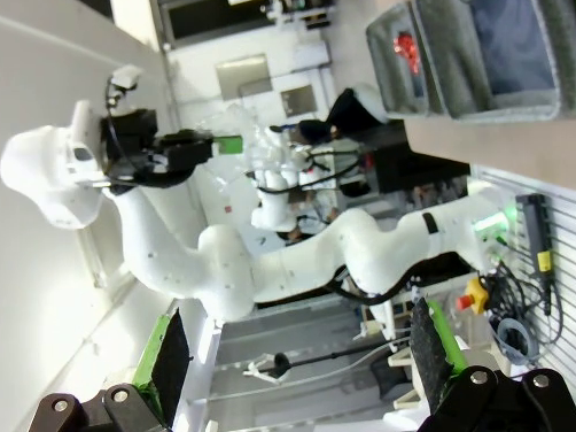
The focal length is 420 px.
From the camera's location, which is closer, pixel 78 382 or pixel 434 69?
pixel 434 69

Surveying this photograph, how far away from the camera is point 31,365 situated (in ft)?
5.946

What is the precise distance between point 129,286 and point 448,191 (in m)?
2.642

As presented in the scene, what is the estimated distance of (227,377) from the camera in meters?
4.485

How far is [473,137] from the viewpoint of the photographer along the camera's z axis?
71.1 cm

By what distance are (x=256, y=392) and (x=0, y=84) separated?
3607 millimetres

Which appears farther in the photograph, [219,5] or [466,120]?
[219,5]

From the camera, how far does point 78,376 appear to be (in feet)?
7.146

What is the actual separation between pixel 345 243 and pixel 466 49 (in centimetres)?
48.2

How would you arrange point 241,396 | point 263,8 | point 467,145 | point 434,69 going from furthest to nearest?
point 263,8 → point 241,396 → point 467,145 → point 434,69

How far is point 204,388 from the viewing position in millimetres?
4216

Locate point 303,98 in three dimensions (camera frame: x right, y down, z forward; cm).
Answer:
(25.1, -185.5, 648.9)

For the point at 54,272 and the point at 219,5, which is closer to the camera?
the point at 54,272

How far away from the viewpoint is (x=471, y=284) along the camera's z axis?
3.554ft

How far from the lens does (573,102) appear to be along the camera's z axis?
35.1 centimetres

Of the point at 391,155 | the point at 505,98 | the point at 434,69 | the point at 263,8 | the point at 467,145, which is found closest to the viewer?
the point at 505,98

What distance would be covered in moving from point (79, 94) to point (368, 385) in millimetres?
3724

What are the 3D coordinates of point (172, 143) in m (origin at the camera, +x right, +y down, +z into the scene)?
(-0.148, -0.093, 0.523)

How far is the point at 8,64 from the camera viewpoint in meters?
2.098

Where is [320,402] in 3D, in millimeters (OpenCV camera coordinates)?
(316, 1757, 3706)

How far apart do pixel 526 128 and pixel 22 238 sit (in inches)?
93.99

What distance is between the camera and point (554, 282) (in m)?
0.745

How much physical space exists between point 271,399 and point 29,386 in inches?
103.84
